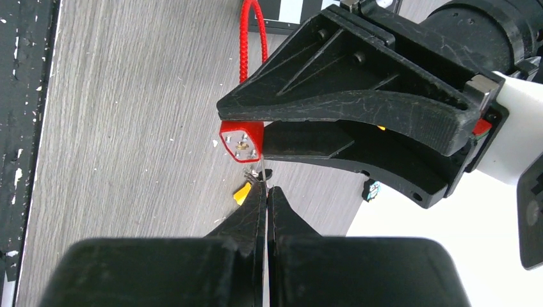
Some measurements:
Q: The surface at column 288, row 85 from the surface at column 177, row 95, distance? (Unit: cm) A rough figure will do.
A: 22
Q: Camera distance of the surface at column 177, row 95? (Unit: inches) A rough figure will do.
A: 13
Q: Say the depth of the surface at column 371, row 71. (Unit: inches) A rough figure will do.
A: 5
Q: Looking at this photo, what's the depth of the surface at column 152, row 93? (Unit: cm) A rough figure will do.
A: 31
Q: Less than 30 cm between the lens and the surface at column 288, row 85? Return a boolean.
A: true
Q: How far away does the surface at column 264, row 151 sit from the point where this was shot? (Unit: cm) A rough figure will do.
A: 18
